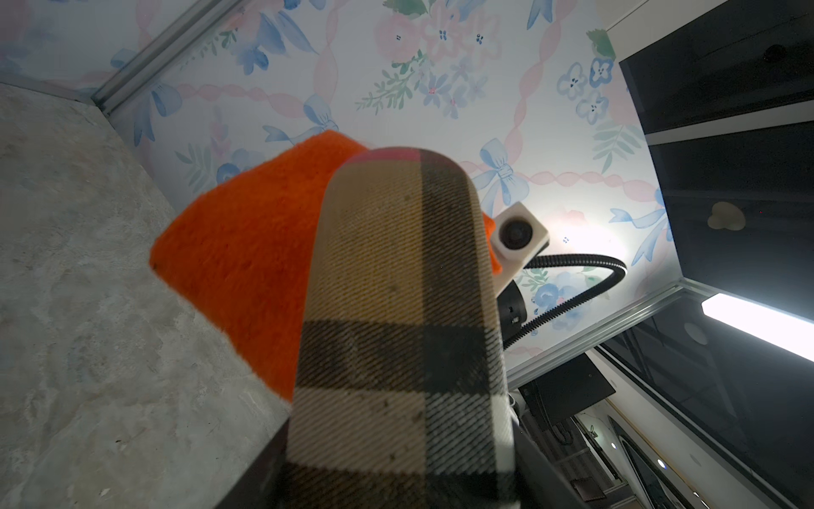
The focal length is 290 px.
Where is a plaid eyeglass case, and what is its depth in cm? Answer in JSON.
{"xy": [400, 428], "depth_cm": 6.9}
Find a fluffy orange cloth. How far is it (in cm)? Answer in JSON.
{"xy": [233, 250], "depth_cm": 12.9}
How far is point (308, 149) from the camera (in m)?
0.151
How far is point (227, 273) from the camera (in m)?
0.128
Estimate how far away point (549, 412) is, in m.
0.768
